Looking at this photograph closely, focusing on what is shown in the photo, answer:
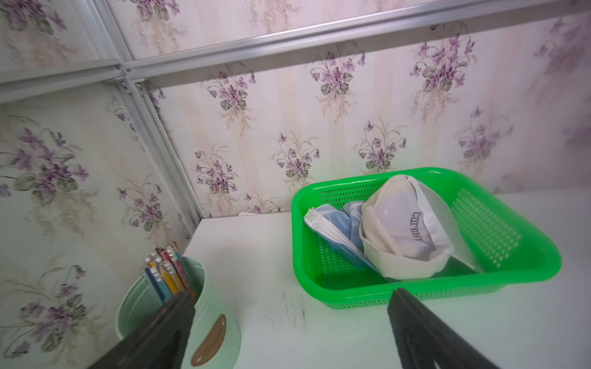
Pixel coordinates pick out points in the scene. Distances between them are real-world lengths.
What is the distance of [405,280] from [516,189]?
1.669 feet

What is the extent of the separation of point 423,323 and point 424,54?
497mm

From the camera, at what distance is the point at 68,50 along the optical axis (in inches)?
13.61

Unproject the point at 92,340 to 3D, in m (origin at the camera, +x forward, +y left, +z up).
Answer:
(0.347, 0.334, -0.250)

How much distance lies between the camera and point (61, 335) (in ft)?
1.01

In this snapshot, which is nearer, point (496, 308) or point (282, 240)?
point (496, 308)

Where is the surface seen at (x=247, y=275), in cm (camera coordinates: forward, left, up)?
(44.2, 9.5, -18.6)

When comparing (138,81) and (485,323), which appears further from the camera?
(138,81)

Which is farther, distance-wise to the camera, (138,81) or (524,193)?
(524,193)

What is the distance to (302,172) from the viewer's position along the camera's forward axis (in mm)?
561

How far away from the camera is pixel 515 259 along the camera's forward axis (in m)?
0.33

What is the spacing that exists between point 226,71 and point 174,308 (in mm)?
463

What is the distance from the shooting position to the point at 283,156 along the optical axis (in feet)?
1.78

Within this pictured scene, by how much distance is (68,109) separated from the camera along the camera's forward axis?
13.49 inches

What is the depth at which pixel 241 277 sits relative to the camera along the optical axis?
1.438 ft

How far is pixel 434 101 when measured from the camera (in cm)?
45.8

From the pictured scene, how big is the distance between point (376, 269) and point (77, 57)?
1.984 ft
